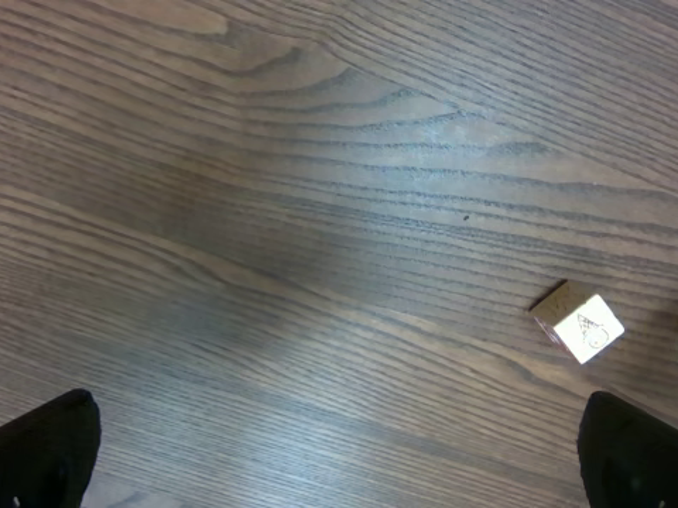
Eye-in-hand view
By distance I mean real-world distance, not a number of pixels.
Distance between the spot at x=399, y=439 and the spot at x=157, y=380 please
A rough figure will do.
Answer:
About 15 cm.
What's the camera depth reading for the spot at x=201, y=175? A rough figure will do.
Answer:
Roughly 25 cm.
Find the distance between the spot at x=641, y=30 and the camera. A rough figure will do.
Answer:
The camera is 25 cm from the spot at x=641, y=30.
